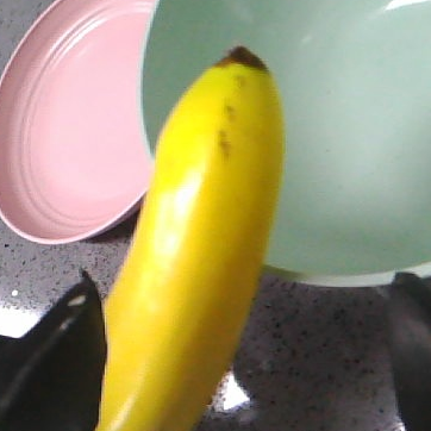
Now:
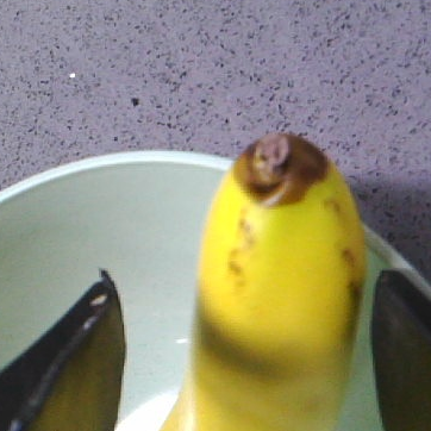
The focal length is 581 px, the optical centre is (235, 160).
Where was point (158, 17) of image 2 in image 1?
out of view
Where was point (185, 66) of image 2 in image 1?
out of view
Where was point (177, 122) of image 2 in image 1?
out of view
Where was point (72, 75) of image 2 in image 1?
out of view
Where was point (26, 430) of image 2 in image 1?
on the gripper
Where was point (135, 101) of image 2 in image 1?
out of view
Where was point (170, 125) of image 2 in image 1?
out of view
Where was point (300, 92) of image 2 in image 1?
out of view
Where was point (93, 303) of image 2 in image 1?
on the gripper
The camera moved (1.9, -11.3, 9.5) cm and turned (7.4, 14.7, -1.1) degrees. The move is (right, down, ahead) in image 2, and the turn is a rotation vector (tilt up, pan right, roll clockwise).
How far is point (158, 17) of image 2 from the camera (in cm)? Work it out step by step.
Same point in image 1: out of view, so can't triangulate
Depth by eye ≈ 32.7 cm
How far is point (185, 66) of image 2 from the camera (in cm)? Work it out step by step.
Same point in image 1: out of view, so can't triangulate
Depth by eye ≈ 30.6 cm
